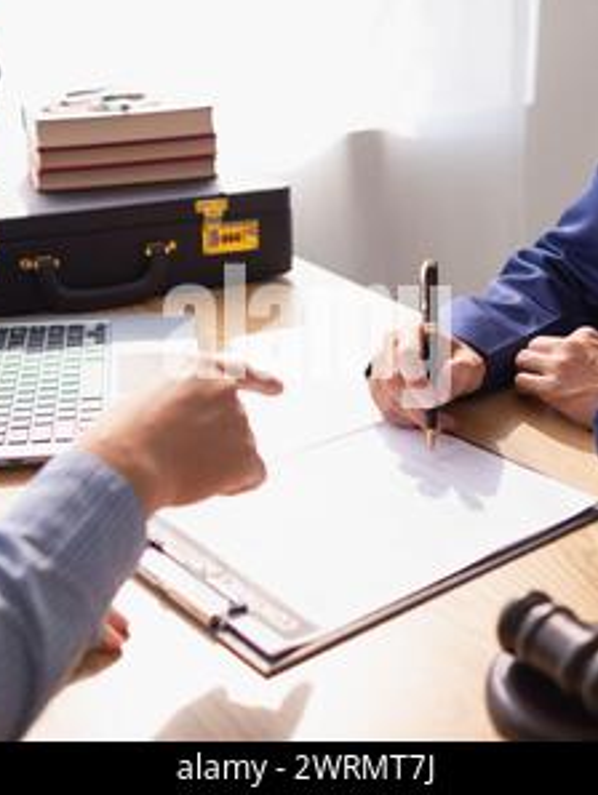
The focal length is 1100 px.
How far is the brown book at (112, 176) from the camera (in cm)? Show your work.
Edges: (34, 184), (215, 168)
Physical size: about 24.2 cm
Size in the image = sqrt((215 - 34)^2 + (184 - 168)^2) = 182 px
Depth = focal length * physical size / size in the image = 1100 * 24.2 / 182 = 146.3 cm
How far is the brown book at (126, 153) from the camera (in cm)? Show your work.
Edges: (37, 161), (215, 145)
Physical size: about 23.4 cm
Size in the image = sqrt((215 - 37)^2 + (161 - 145)^2) = 179 px
Depth = focal length * physical size / size in the image = 1100 * 23.4 / 179 = 143.8 cm
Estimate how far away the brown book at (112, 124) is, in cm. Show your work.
Edges: (32, 124), (213, 111)
Physical size: about 23.6 cm
Size in the image = sqrt((213 - 32)^2 + (124 - 111)^2) = 181 px
Depth = focal length * physical size / size in the image = 1100 * 23.6 / 181 = 143.4 cm
